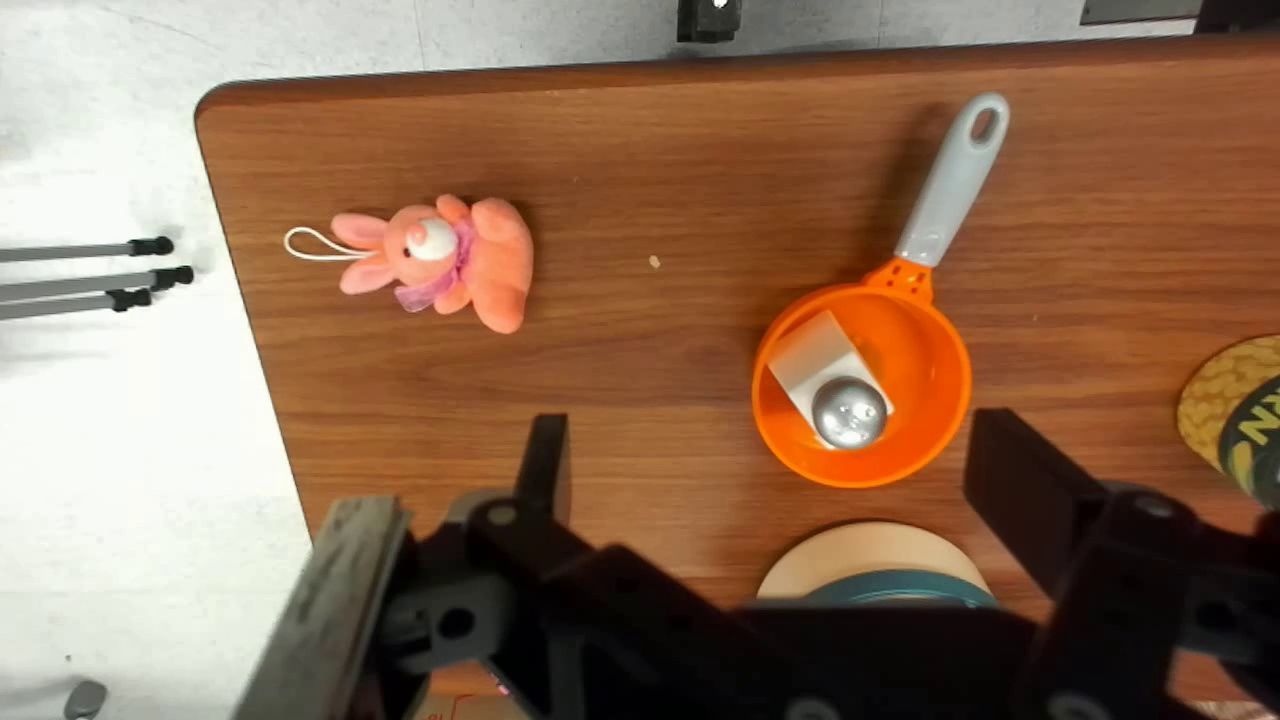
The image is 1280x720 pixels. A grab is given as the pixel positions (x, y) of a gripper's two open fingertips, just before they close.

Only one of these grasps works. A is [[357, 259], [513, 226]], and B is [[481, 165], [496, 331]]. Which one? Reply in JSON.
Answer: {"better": "B", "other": "too_narrow"}

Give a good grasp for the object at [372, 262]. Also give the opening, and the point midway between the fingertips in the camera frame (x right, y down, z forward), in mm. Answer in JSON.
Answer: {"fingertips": [[431, 318], [436, 159]], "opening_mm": 69, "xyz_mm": [-84, -48, 304]}

